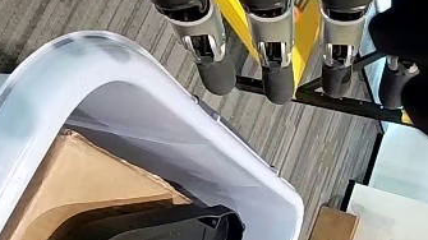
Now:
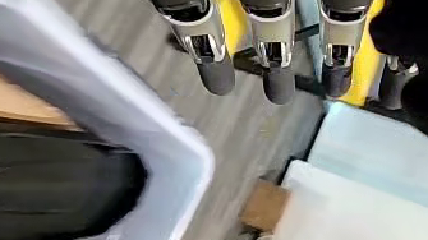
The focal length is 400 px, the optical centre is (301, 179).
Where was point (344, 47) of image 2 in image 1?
on the gripper
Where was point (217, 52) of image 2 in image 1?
on the gripper
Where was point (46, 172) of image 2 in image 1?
out of view
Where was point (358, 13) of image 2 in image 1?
on the gripper
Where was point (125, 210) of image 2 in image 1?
out of view
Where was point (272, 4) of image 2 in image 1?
on the gripper
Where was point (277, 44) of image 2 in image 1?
on the gripper
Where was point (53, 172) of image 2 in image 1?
out of view
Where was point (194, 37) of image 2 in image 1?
on the gripper
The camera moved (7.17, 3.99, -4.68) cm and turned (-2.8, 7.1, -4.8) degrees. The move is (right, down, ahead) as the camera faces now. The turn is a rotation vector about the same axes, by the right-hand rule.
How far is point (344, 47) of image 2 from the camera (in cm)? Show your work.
In image 1: it moves with the camera, so can't triangulate
Depth ≈ 15.8 cm
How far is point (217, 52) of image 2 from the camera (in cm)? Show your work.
In image 1: it moves with the camera, so can't triangulate
Depth ≈ 15.5 cm
